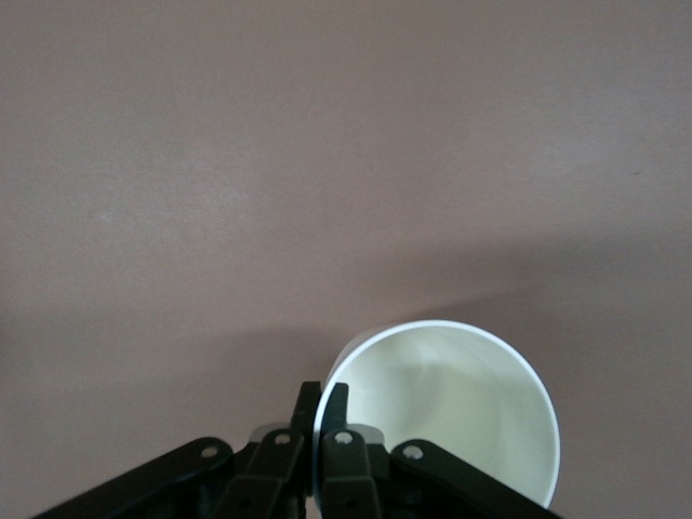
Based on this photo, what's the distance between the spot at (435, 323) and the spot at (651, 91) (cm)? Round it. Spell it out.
twenty-three centimetres
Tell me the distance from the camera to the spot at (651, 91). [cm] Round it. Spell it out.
twenty-six centimetres
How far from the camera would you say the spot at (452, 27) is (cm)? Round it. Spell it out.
twenty-six centimetres
